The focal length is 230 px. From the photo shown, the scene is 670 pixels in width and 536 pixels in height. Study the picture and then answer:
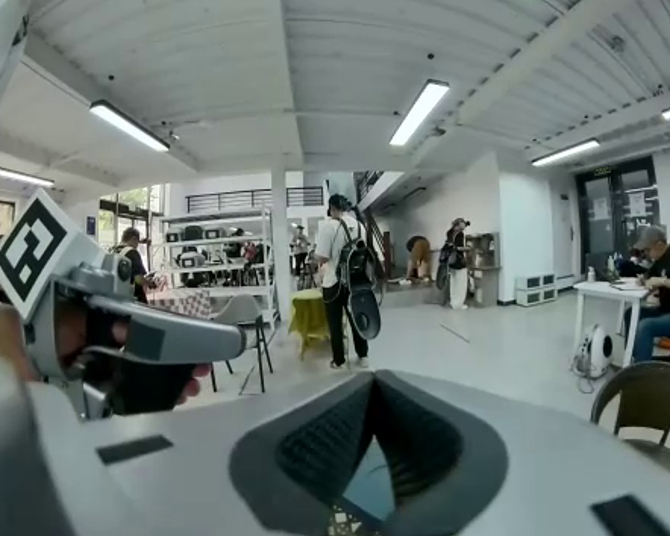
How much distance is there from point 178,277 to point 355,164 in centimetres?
436.6

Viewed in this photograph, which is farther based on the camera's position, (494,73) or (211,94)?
(211,94)

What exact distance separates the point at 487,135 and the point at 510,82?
4.977ft

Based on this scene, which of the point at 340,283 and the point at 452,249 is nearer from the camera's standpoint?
the point at 340,283

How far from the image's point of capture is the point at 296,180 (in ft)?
18.349

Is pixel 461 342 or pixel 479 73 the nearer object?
pixel 479 73

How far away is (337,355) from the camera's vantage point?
2.035 metres

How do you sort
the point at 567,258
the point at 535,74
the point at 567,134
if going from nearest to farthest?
the point at 535,74 < the point at 567,134 < the point at 567,258

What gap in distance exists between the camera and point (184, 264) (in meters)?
3.436

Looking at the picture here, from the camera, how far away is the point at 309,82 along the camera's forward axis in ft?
6.434

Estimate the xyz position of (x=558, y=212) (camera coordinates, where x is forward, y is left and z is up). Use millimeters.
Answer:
(3162, -4393, 1087)

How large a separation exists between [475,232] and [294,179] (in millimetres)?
4407

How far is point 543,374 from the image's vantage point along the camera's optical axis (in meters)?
1.370

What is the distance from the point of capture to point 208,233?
352.0 centimetres

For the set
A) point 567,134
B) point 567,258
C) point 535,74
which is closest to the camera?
point 535,74

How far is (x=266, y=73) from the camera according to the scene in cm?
177.7

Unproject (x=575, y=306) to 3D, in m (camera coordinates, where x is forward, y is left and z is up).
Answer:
(2.469, -3.833, -0.696)

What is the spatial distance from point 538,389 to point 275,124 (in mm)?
4028

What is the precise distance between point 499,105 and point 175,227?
5068 mm

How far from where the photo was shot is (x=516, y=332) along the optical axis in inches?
88.67

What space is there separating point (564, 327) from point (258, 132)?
4895mm

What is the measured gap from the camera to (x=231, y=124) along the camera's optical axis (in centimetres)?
265.0

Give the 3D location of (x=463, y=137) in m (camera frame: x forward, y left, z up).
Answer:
(2.871, -1.931, 2.056)
